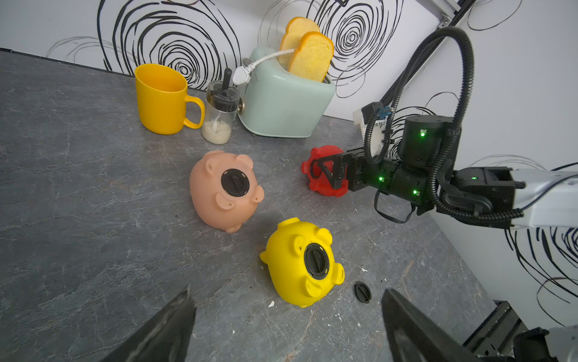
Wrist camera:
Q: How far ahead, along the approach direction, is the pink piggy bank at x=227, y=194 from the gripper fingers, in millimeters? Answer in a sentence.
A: In the gripper's forward direction, the gap from the tips to the pink piggy bank at x=227, y=194 measures 188 millimeters.
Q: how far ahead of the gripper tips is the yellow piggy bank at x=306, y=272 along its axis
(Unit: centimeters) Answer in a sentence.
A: Along where the gripper points, the separation between its tips and the yellow piggy bank at x=306, y=272 is 12.7 centimeters.
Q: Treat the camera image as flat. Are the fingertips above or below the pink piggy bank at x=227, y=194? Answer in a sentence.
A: In the camera image, the fingertips are below the pink piggy bank at x=227, y=194.
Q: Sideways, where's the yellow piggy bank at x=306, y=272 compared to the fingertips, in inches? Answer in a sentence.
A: Compared with the fingertips, the yellow piggy bank at x=306, y=272 sits off to the side by 1.0 inches right.
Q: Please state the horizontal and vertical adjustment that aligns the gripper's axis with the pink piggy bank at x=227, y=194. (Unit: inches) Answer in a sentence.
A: The in-plane displacement from the gripper axis to the pink piggy bank at x=227, y=194 amounts to 3.3 inches left and 2.2 inches down.
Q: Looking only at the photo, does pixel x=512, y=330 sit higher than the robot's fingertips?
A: No.
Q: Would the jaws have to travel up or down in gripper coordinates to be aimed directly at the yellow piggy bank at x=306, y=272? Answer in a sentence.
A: In the gripper's frame, pointing straight at the yellow piggy bank at x=306, y=272 requires the gripper to move down.
